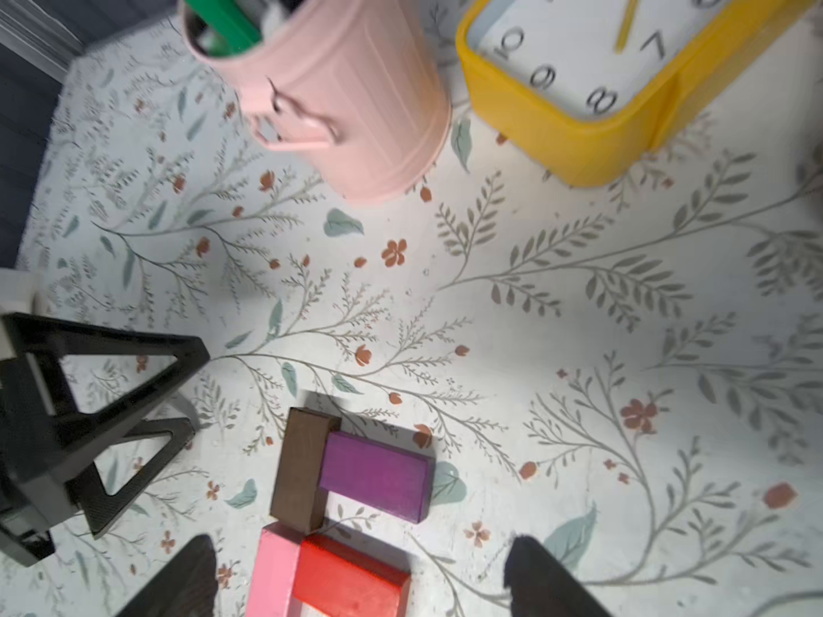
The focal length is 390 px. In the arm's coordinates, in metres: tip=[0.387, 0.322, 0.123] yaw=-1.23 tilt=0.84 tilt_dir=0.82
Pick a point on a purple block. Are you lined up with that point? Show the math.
Purple block: at (375, 482)
Going straight down, the gripper lands at: (469, 502)
Offset right in the image ≈ -0.045 m
Offset up in the image ≈ 0.008 m
Image right, in the arm's axes = (cos(yaw), sin(yaw)) = (cos(-1.23), sin(-1.23)) = (0.334, -0.942)
Image up, in the arm's axes = (-sin(yaw), cos(yaw)) = (0.942, 0.334)
Move = offset right × image right + offset up × image up = -0.045 × (0.334, -0.942) + 0.008 × (0.942, 0.334) = (-0.007, 0.045) m
New position = tip + move = (0.387, 0.322) + (-0.007, 0.045) = (0.380, 0.367) m
Distance to move = √((-0.007)² + 0.045²) = 0.046 m
Lined up (within 0.02 m)? 0.046 ≥ 0.02, so no
